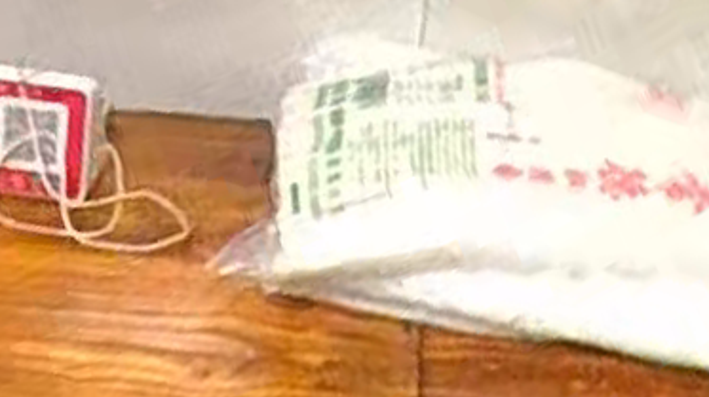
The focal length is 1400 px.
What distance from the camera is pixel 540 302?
0.922 meters

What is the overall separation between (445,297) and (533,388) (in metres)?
0.082

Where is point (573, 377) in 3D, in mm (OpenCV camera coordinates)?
(144, 117, 928)

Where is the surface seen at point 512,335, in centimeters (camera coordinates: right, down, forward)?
(10.4, 9.0, 93.2)

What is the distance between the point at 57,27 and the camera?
1.007 meters

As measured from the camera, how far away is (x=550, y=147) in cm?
93.9

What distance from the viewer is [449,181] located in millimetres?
910

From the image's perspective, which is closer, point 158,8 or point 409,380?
point 409,380

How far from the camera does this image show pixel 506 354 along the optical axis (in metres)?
0.931

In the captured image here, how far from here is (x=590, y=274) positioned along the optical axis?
3.012ft

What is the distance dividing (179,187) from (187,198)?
21 millimetres

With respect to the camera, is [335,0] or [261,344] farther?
[335,0]

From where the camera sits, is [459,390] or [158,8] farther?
[158,8]

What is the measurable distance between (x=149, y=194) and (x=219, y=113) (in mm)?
162

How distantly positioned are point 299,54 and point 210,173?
0.114 metres

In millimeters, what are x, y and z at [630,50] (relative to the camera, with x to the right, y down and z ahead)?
(209, -112, 1060)

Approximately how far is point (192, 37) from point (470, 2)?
210mm

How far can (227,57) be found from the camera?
42.97 inches

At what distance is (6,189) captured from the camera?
1002mm

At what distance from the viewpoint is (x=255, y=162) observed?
1.069 metres

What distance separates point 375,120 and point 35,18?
262 mm
